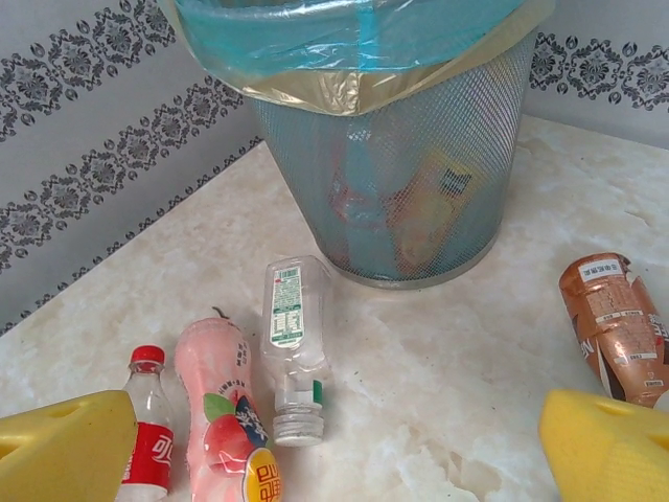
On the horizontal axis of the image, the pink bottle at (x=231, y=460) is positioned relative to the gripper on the left.
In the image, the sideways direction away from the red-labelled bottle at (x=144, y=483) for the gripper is right.
